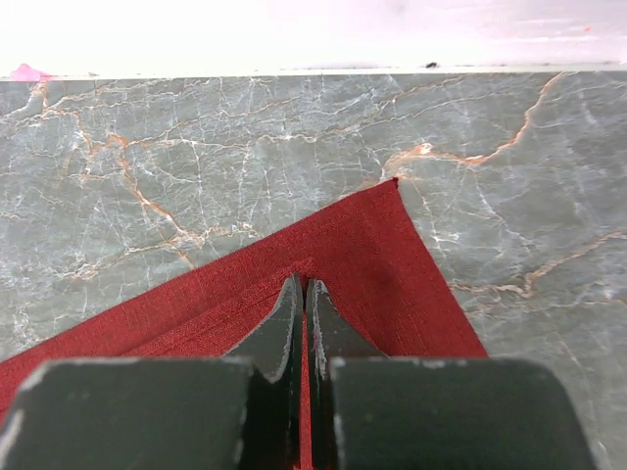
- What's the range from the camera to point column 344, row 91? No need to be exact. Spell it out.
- Twenty-one centimetres.
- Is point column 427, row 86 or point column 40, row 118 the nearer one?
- Point column 427, row 86.
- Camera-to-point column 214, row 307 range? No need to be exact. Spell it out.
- Twenty centimetres.
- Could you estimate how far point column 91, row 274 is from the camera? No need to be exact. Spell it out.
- Twenty-two centimetres.
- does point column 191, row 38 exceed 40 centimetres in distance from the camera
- No.
